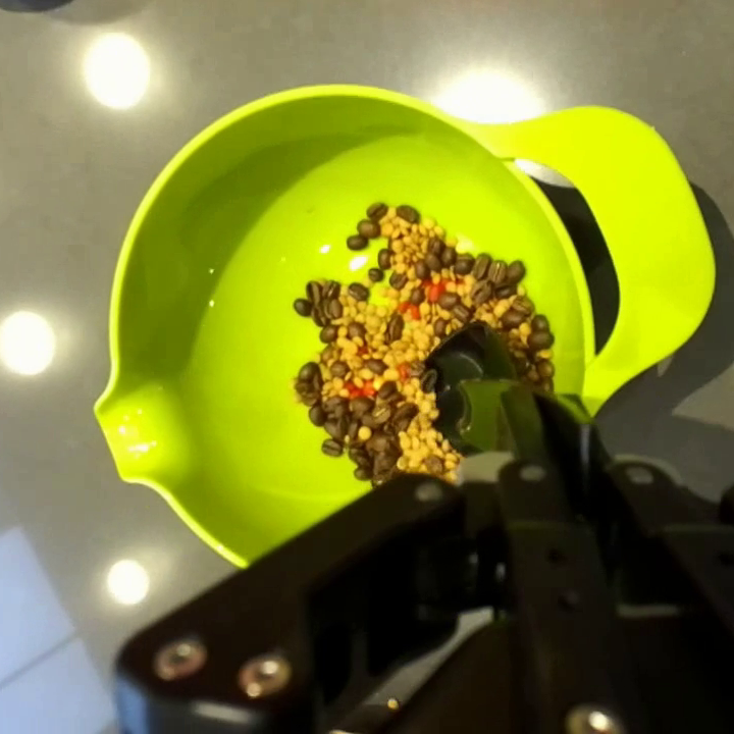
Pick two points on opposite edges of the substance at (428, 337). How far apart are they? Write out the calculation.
Physical size ≈ 12.1 cm
Edge pixels: (333, 456), (492, 257)
Apparent size = √((492 − 333)² + (456 − 257)²) = 255 px
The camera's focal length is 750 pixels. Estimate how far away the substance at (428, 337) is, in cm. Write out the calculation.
Depth = focal length × physical size / apparent size = 750 × 12.1 / 255 = 35.6 cm
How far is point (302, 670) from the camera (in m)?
0.09
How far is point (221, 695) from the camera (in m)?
0.08
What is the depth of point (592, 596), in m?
0.09
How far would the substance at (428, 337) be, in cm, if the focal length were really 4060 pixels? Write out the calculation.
Depth = focal length × physical size / apparent size = 4060 × 12.1 / 255 = 192.7 cm
